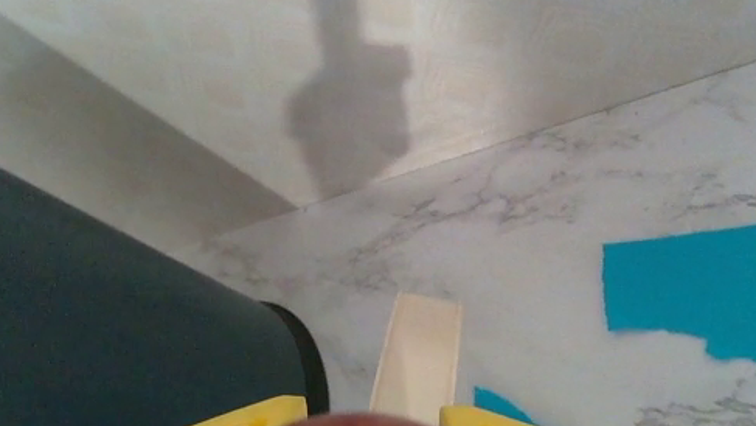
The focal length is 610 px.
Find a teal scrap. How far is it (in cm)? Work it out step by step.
Location: (721, 293)
Edges: (720, 360), (740, 227)
Apparent size = √((740 - 720)² + (360 - 227)²) = 134 px
True size ≈ 5.6 cm
Distance = focal length × true size / apparent size = 610 × 5.6 / 134 = 25.5 cm
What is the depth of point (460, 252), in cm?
34.9
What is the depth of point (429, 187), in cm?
39.5
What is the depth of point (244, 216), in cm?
50.7
